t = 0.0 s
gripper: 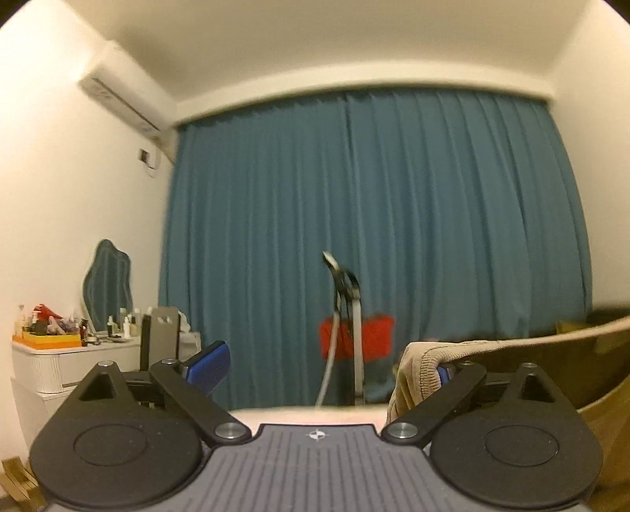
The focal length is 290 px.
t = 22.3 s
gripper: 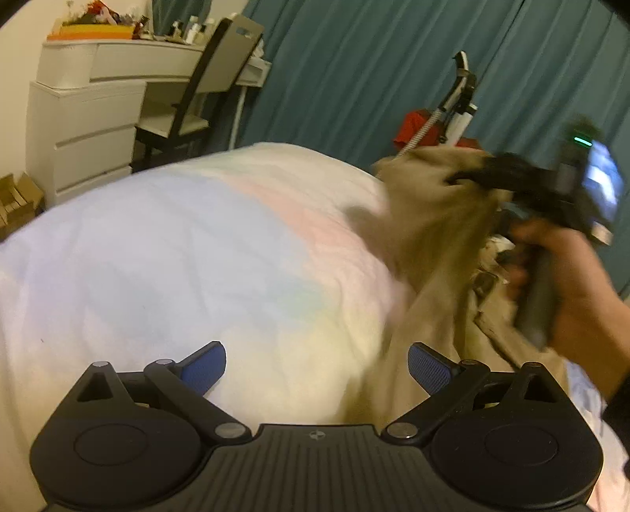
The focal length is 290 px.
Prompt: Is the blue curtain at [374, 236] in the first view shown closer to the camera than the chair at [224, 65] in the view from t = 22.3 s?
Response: No

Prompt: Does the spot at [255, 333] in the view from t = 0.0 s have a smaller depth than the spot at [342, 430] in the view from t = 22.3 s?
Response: No

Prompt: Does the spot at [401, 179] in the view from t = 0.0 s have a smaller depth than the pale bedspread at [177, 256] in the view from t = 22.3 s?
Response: No

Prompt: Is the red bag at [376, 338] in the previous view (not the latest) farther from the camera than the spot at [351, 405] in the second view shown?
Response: Yes

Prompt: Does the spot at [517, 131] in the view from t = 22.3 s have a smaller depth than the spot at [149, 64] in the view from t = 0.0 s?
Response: Yes

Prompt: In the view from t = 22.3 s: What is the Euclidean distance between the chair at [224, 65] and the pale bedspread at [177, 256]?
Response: 115 cm

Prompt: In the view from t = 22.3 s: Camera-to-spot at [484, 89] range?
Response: 113 cm

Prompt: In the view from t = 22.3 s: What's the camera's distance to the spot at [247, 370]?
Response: 20 cm

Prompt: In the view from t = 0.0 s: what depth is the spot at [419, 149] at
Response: 180 cm

